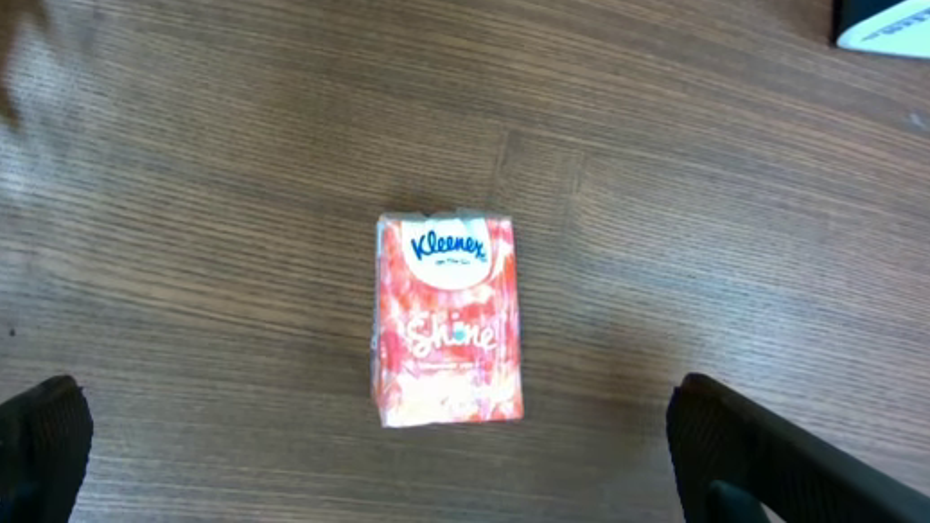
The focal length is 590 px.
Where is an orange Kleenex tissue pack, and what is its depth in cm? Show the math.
Location: (446, 327)
Opposite edges: (439, 214), (448, 420)
Size in the image = sqrt((448 - 439)**2 + (420 - 214)**2) = 206 px
True size ~ 7.4 cm
Depth = focal length * true size / size in the image = 590 * 7.4 / 206 = 21.2 cm
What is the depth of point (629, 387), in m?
0.26
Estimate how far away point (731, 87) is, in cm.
27.0
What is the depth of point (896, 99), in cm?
28.9
